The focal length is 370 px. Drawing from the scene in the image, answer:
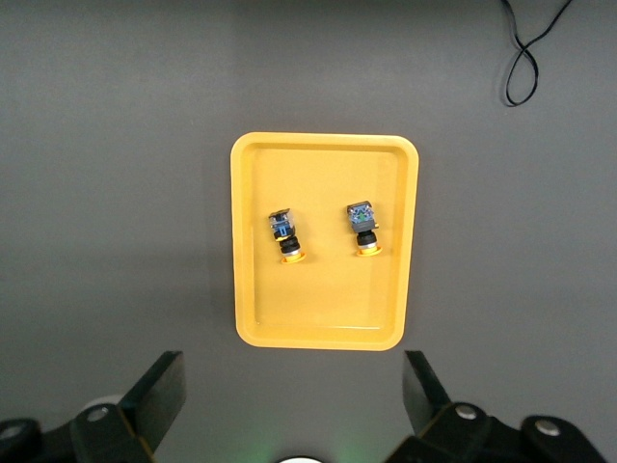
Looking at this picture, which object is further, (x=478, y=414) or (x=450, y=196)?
(x=450, y=196)

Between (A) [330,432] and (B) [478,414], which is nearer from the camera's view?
(B) [478,414]

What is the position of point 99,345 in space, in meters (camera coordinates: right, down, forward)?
(-0.368, 0.197, 0.644)

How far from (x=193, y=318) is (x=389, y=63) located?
1.647ft

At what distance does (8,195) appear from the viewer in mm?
585

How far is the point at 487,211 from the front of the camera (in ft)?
1.852

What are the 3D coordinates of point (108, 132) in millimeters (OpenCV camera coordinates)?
(-304, -151, 556)

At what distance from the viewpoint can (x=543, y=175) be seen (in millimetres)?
549

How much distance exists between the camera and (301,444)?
67.9cm

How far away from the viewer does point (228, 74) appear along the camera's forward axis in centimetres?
53.0

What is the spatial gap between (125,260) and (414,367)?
1.907 ft

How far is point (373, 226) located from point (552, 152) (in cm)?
28.4

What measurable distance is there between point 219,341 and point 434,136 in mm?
477

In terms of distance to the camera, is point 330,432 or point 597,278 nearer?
point 597,278

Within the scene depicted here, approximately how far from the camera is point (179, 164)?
56.4 centimetres

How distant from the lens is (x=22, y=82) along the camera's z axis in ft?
1.781

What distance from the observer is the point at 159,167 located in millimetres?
566

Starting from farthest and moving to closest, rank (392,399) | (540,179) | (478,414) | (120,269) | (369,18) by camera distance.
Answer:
(392,399) > (120,269) > (540,179) > (369,18) > (478,414)

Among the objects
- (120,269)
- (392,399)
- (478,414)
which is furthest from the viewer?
(392,399)

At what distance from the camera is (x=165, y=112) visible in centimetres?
54.6

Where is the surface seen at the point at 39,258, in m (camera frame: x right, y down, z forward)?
(-0.448, 0.041, 0.608)

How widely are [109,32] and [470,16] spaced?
502mm

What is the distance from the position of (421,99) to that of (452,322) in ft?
1.164
